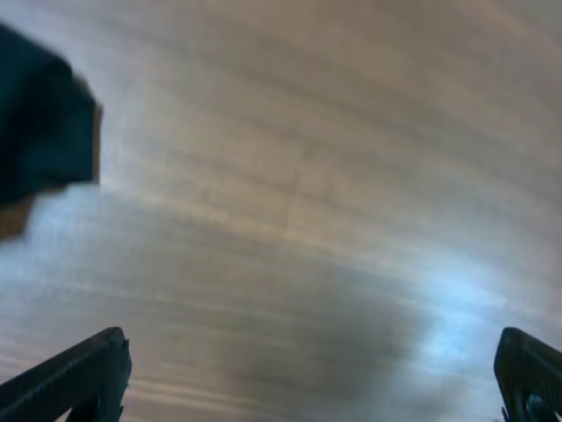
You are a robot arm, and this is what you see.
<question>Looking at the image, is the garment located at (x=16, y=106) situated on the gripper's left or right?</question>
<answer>left</answer>
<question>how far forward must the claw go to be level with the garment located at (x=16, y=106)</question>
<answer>17 cm</answer>
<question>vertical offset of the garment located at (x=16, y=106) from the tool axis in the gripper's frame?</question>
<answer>up: 3 cm</answer>
